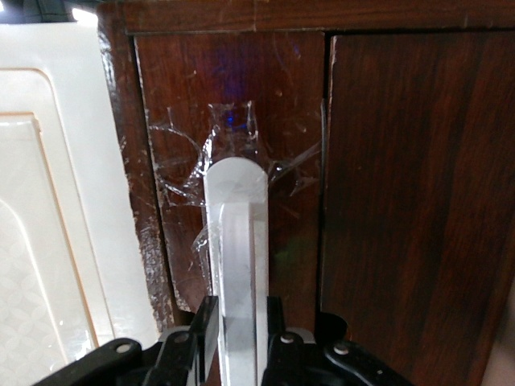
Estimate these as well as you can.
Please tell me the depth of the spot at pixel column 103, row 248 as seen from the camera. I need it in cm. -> 16.9
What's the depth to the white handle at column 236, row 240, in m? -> 0.137
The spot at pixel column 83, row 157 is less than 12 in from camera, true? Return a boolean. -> true
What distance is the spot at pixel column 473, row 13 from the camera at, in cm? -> 12.7
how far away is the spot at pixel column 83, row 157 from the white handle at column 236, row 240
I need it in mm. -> 86
